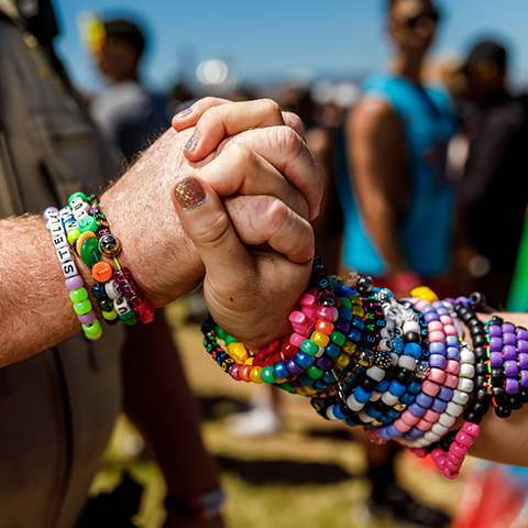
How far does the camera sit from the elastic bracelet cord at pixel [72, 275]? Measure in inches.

Looks like 14.2 inches.

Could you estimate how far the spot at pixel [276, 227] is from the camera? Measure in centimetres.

I'd say 34.6 centimetres.

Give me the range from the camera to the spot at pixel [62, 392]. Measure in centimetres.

Depth: 46.0 centimetres.

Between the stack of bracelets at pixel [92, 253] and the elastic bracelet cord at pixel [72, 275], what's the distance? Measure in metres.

Looks like 0.015 metres.

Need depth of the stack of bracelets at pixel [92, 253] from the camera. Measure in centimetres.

I'd estimate 36.0 centimetres.

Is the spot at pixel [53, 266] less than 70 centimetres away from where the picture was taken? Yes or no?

yes

